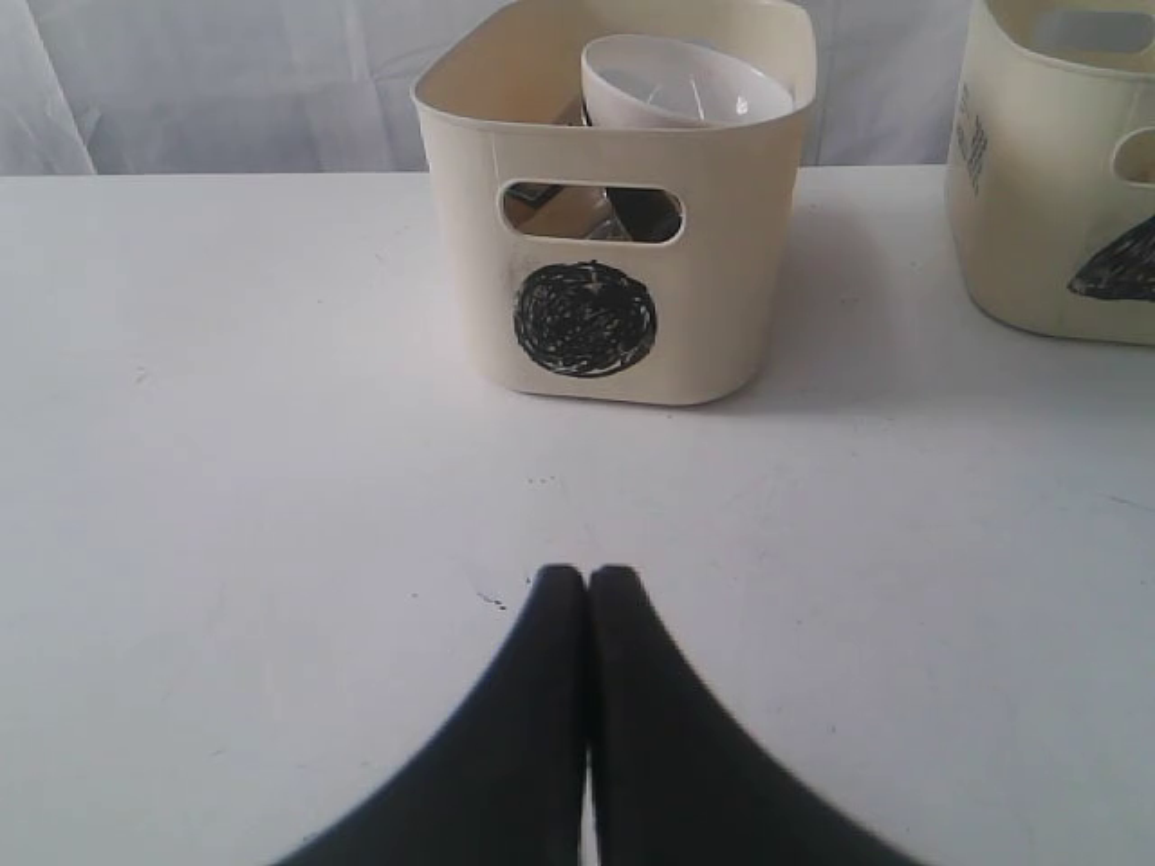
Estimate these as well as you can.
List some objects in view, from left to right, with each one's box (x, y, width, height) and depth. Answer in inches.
1. beige storage bin: [413, 0, 403, 404], 15.7 in
2. white bowl: [581, 34, 213, 94], 18.7 in
3. beige storage bin: [947, 0, 208, 343], 16.8 in

